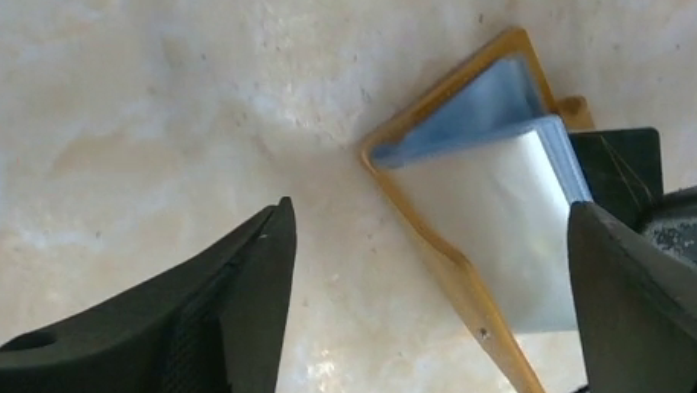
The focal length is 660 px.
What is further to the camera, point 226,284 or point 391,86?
point 391,86

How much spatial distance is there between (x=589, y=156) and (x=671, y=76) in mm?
134

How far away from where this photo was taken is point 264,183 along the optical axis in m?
0.218

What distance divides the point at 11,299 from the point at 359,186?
0.355 ft

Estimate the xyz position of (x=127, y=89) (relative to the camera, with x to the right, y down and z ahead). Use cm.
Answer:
(-6.1, -3.0, 18.9)

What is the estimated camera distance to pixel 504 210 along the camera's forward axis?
0.215 m

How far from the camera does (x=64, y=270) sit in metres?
0.199

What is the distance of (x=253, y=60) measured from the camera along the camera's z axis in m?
0.202

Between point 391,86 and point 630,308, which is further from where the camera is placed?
point 391,86

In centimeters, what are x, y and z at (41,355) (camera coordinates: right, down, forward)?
(-2.9, 1.5, 6.8)

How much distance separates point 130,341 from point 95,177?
0.127 m

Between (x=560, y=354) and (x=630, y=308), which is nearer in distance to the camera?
(x=630, y=308)

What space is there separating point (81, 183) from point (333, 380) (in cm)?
12.0

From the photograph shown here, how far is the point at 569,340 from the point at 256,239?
24.6 centimetres

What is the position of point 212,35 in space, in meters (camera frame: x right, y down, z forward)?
(-0.039, -0.047, 0.195)

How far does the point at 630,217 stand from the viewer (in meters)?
0.209

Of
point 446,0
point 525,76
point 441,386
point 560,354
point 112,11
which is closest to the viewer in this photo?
point 112,11

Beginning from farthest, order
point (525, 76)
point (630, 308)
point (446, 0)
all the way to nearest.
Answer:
point (525, 76)
point (446, 0)
point (630, 308)

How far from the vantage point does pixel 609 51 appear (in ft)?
0.892

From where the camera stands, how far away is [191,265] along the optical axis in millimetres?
109

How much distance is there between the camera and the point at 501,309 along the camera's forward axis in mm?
240

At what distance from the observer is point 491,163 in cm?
20.7
